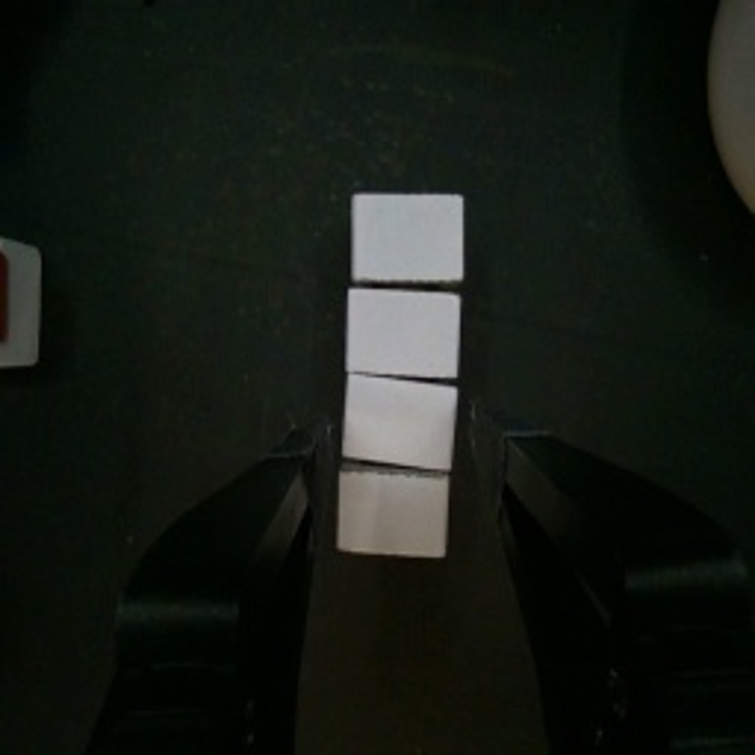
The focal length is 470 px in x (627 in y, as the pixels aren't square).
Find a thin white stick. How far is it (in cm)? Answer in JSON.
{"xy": [402, 370], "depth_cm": 15.4}
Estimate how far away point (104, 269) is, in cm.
19.2
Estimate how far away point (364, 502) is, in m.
0.158
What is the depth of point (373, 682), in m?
0.193
